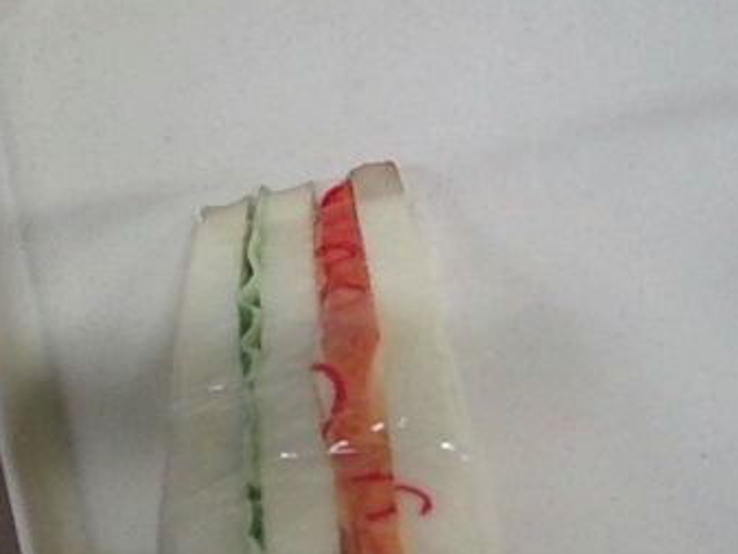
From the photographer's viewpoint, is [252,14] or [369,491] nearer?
[369,491]

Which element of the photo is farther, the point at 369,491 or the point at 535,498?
the point at 535,498

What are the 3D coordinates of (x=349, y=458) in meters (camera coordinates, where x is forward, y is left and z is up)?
(0.138, 0.003, -0.030)

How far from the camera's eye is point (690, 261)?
20.2cm

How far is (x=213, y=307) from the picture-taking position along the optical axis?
0.556 feet

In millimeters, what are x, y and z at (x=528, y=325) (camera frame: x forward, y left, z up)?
(202, -38, -12)

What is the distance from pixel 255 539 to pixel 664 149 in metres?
0.134

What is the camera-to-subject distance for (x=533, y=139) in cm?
20.1

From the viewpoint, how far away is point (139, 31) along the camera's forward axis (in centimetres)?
20.0

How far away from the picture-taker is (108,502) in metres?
0.201

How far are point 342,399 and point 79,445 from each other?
8.6 centimetres

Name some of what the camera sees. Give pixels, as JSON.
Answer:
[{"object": "clear-wrapped sandwich", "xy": [325, 526]}]

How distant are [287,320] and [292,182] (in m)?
0.049

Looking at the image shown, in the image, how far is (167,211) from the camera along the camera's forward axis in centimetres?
20.0

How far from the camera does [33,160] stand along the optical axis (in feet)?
0.656

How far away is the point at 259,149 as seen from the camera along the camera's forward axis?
20.0 centimetres
